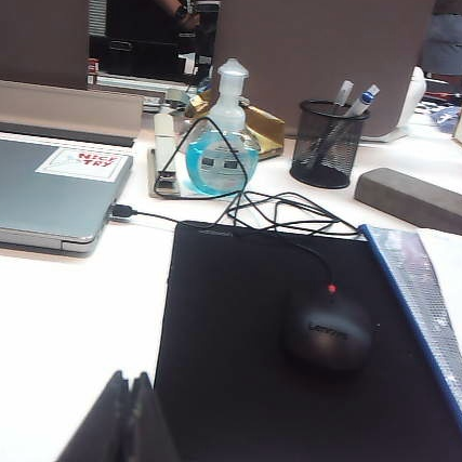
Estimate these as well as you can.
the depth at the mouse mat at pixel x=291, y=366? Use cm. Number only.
34.5
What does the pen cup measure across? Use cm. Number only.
8.0
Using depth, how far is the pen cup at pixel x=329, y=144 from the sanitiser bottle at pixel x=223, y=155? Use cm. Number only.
16.9
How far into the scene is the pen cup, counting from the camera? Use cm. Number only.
65.8
